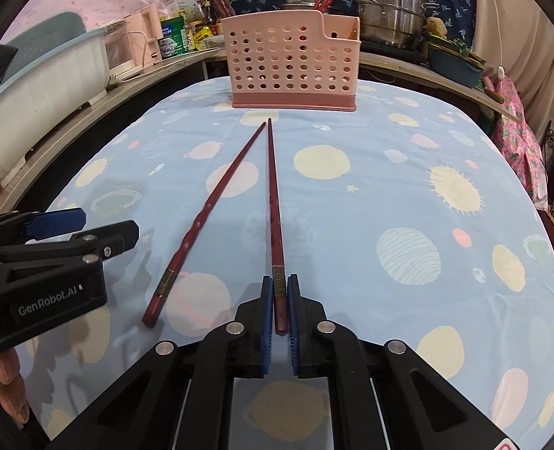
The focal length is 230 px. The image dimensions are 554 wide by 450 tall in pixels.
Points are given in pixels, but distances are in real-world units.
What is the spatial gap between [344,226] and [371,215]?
0.025 metres

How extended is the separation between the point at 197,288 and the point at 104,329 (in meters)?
0.081

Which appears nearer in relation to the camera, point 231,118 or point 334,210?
point 334,210

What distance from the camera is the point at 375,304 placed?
0.383 ft

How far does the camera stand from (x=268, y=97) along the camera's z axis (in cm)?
29.2

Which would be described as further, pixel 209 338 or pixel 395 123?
pixel 395 123

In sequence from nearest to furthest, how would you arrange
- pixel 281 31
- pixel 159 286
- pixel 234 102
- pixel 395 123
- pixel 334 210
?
pixel 159 286 → pixel 334 210 → pixel 281 31 → pixel 395 123 → pixel 234 102

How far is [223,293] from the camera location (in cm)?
12.9

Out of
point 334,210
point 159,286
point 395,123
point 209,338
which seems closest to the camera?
point 209,338

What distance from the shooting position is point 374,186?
7.01 inches

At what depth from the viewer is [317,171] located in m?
0.195

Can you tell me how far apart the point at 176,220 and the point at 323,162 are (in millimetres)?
138

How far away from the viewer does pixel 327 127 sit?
0.809 ft

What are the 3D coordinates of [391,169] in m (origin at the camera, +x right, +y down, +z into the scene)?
(0.108, -0.053, 0.192)

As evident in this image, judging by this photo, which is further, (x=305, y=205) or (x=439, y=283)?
(x=305, y=205)

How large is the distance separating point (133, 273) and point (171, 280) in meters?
0.037

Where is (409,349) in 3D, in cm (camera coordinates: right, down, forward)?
(4.4, 4.2, 5.9)

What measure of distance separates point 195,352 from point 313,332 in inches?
1.69

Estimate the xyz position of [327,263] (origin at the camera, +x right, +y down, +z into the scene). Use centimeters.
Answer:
(3.1, 2.4, 13.8)

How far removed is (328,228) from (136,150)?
0.910 feet

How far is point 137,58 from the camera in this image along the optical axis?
0.504 meters

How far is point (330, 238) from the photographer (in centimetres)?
14.9

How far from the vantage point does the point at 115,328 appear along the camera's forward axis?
114mm
